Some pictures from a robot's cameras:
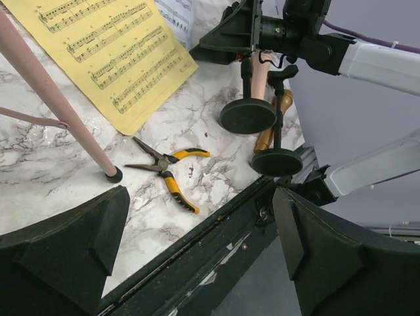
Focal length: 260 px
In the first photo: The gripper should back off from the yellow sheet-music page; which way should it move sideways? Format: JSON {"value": "right"}
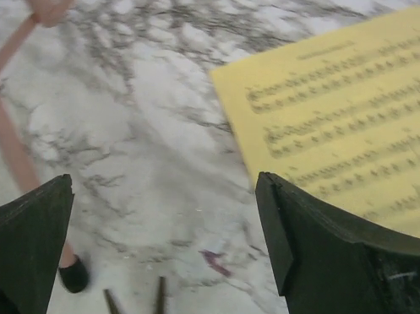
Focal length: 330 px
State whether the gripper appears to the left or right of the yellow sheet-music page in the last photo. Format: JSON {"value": "left"}
